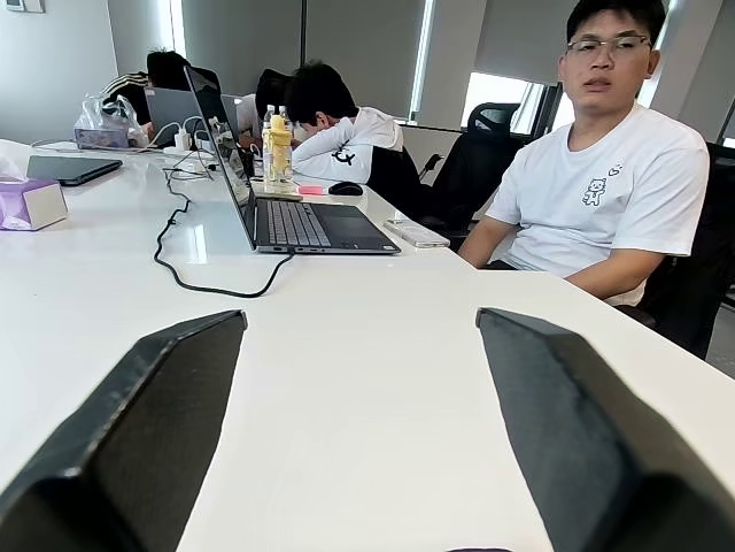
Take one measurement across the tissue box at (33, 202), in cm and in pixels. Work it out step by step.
Real size ≈ 7.4 cm
Opposite edges: (32, 230), (34, 180)
Size in the image = √((34 − 32)² + (230 − 180)²) = 50 px
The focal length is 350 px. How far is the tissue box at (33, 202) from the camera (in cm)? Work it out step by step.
Distance = focal length × real size ÷ size in the image = 350 × 7.4 ÷ 50 = 51.8 cm
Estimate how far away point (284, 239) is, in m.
0.568
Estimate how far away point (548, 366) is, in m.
0.067
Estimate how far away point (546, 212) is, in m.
0.927
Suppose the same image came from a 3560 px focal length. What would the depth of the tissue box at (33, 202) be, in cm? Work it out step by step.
Distance = focal length × real size ÷ size in the image = 3560 × 7.4 ÷ 50 = 526.9 cm
